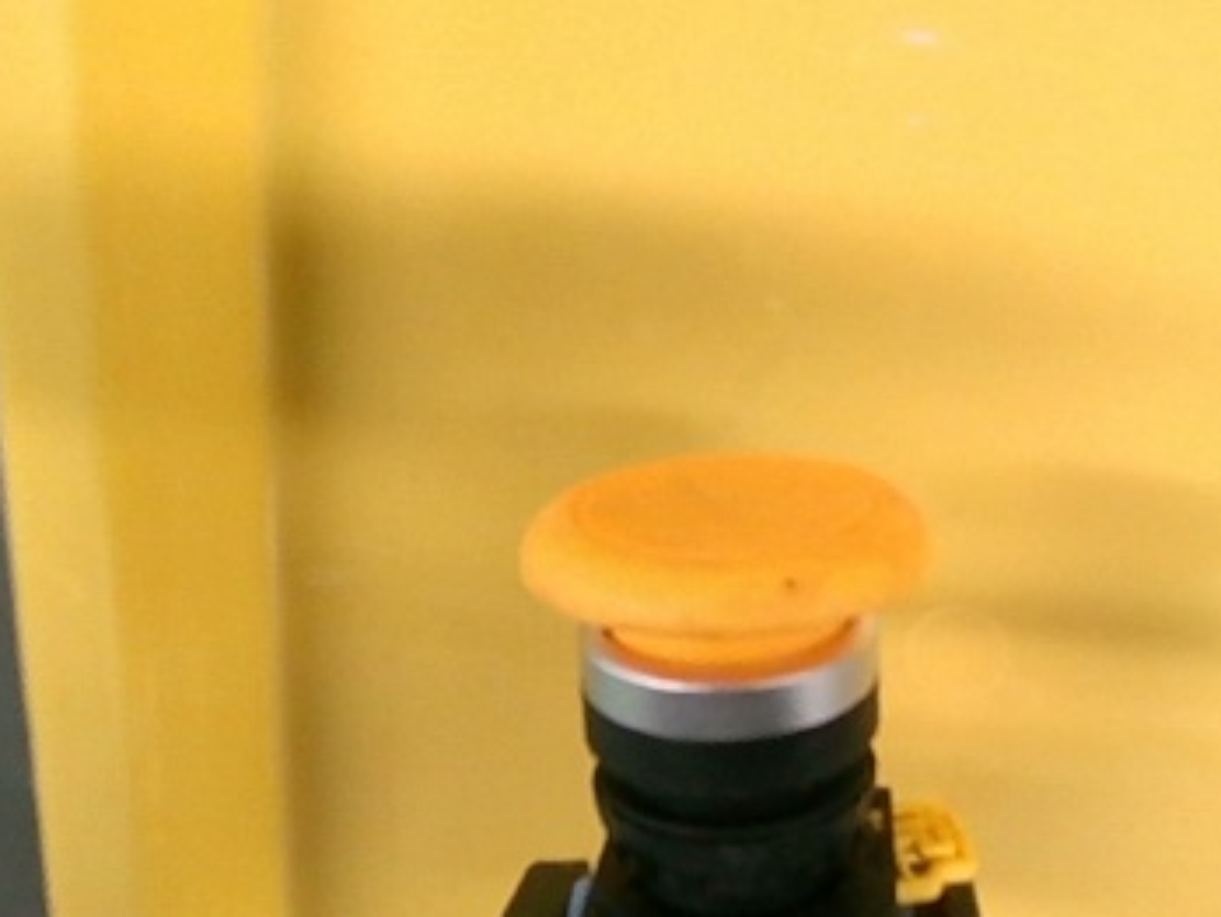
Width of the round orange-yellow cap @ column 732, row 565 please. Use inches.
Best guess: 1.6 inches.
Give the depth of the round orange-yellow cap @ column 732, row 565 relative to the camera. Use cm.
The depth is 13.1 centimeters.
